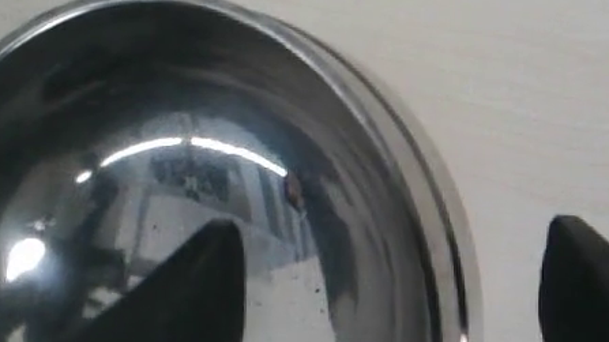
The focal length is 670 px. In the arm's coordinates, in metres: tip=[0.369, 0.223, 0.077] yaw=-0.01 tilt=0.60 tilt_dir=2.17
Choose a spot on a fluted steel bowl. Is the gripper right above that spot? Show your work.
Fluted steel bowl: at (214, 244)
Spot straight below the gripper: (486, 232)
Offset right in the image ≈ -0.020 m
Offset up in the image ≈ 0.005 m
Image right, in the arm's axes = (cos(yaw), sin(yaw)) = (cos(-0.01), sin(-0.01)) = (1.000, -0.010)
Image up, in the arm's axes = (-sin(yaw), cos(yaw)) = (0.010, 1.000)
Move = offset right × image right + offset up × image up = -0.020 × (1.000, -0.010) + 0.005 × (0.010, 1.000) = (-0.020, 0.005) m
New position = tip + move = (0.369, 0.223) + (-0.020, 0.005) = (0.349, 0.228) m
Length of the move = √((-0.020)² + 0.005²) = 0.021 m
Lined up (within 0.02 m)? 0.021 ≥ 0.02, so no
